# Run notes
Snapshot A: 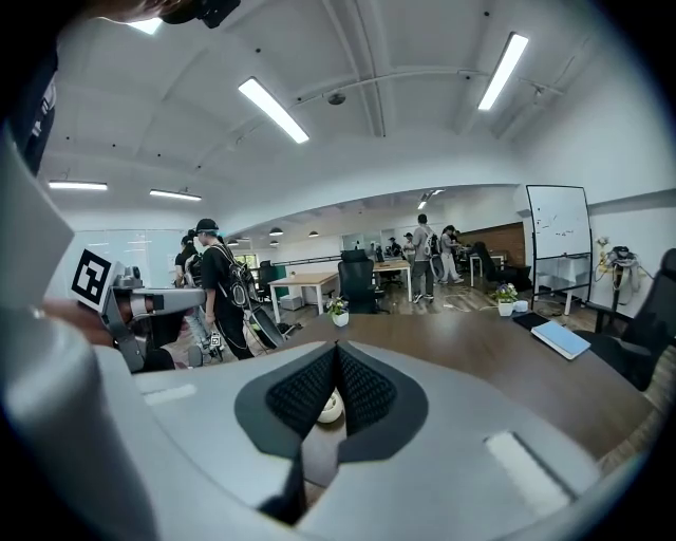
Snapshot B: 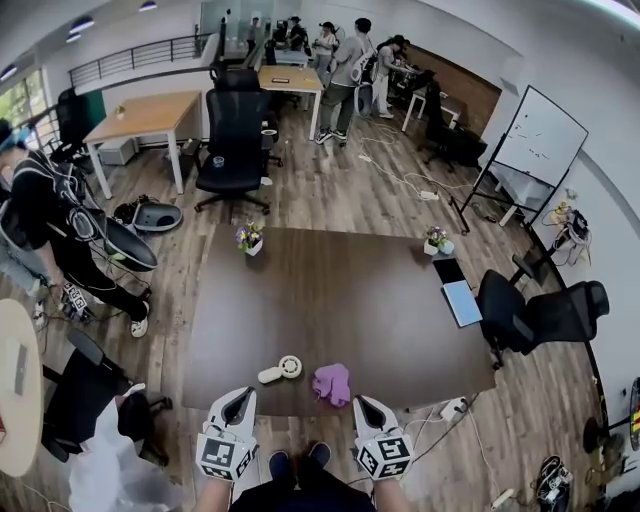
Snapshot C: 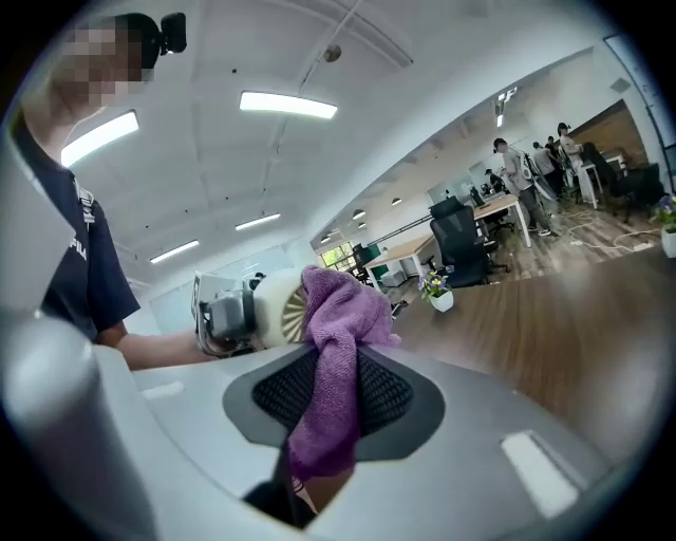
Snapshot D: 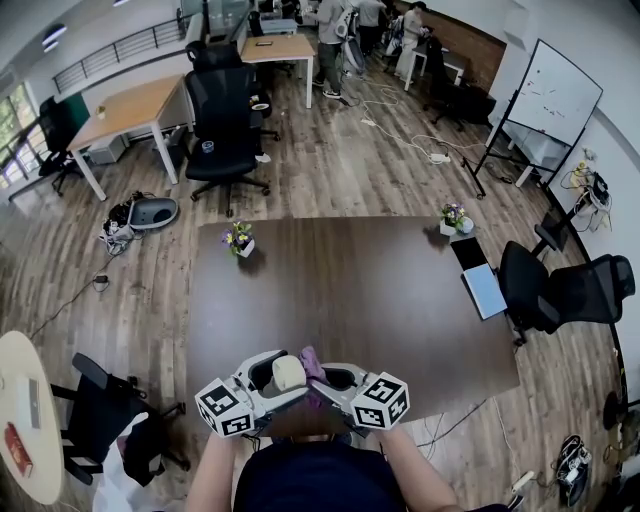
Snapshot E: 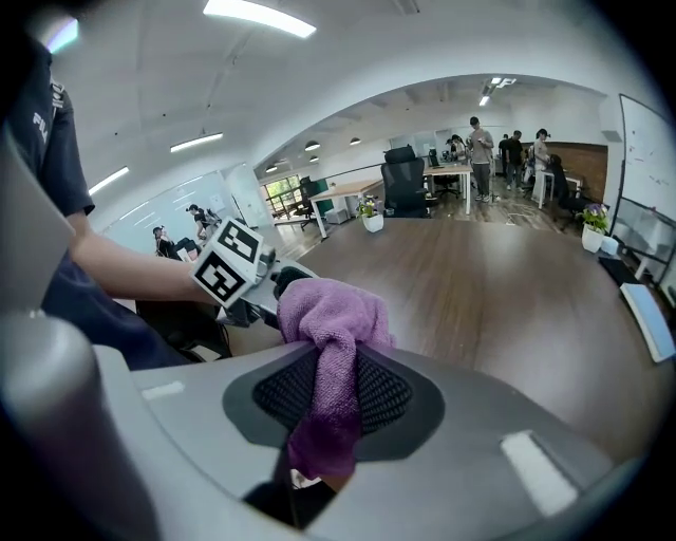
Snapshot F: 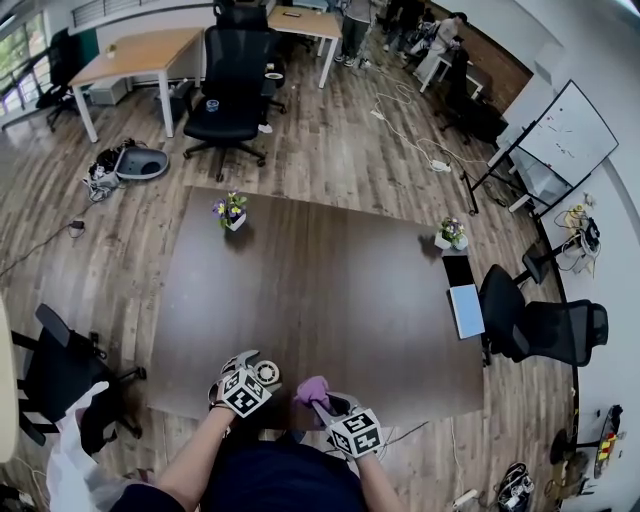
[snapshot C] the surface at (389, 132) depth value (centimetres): 234
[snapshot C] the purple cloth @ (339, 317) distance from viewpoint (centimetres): 10
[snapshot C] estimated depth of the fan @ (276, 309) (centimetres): 10
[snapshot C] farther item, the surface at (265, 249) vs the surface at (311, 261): surface at (311, 261)
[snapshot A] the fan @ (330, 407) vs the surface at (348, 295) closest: fan @ (330, 407)
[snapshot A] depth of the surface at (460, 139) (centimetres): 219
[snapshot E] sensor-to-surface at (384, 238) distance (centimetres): 58
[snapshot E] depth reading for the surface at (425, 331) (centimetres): 24
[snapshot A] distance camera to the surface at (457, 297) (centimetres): 267
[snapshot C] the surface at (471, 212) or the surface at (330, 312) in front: surface at (330, 312)
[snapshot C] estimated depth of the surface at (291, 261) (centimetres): 557
